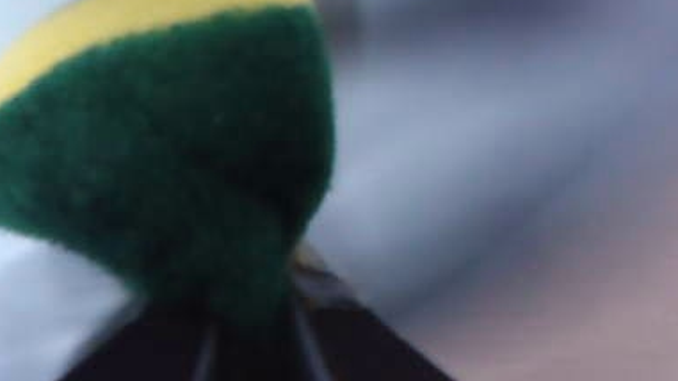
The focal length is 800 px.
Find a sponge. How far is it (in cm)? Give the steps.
Location: (150, 132)
Opposite edges: (12, 47), (328, 176)
Apparent span = √((328 - 12)² + (176 - 47)²) = 341 px
Actual span ≈ 5.7 cm
Distance from the camera = focal length · actual span / apparent span = 800 · 5.7 / 341 = 13.4 cm
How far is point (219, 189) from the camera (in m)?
0.127
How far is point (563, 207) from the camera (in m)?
0.188
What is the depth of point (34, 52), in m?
0.133
